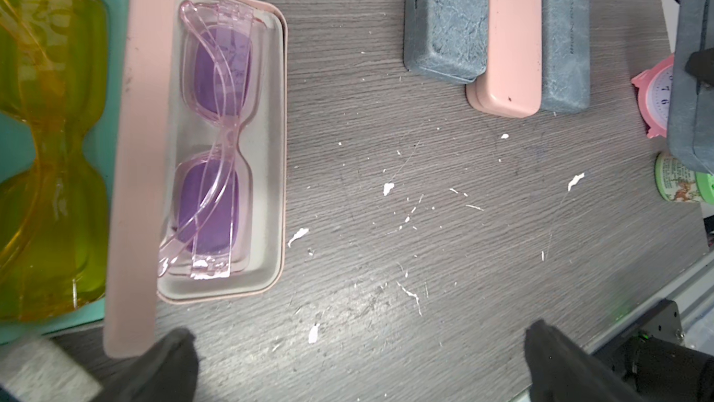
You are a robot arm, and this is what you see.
Please estimate how far the pink case near (x=505, y=91) lies ahead of the gripper tips along its pointing axis. No need to be exact.
Answer:
219 millimetres
Which direction, left or right, aligns the end effector with the pink case near (x=505, y=91)?
Answer:
right
